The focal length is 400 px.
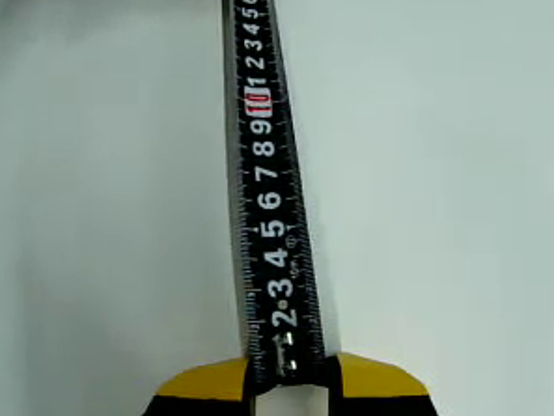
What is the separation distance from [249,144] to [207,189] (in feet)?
0.110

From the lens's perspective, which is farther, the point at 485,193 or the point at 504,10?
the point at 504,10

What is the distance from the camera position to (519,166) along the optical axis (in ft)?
0.506

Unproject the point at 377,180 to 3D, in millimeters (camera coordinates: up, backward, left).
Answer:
(11, -156, -41)

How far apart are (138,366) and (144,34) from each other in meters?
0.156

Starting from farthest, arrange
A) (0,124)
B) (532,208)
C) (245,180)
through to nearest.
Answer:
(0,124) → (532,208) → (245,180)

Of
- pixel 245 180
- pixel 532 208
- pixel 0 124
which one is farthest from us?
pixel 0 124

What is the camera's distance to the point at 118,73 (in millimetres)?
174

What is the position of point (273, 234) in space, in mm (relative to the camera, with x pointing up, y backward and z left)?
(-8, -124, 1)

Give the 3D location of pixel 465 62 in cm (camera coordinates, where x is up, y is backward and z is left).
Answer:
(7.0, -16.9, -9.3)

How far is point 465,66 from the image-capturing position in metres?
0.168

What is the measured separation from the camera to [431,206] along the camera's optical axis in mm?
152

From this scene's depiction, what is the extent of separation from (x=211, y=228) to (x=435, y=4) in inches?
6.40

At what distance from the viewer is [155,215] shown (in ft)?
0.510

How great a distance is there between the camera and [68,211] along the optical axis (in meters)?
0.157

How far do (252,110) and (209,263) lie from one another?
60 millimetres

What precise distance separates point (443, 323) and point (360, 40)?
0.436 ft

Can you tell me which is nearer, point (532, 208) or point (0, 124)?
point (532, 208)

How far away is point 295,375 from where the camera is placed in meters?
0.108

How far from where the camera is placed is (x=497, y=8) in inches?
7.01

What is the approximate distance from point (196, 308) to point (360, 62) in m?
0.129

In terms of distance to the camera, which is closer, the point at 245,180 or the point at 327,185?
the point at 245,180

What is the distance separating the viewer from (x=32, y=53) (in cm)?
18.2
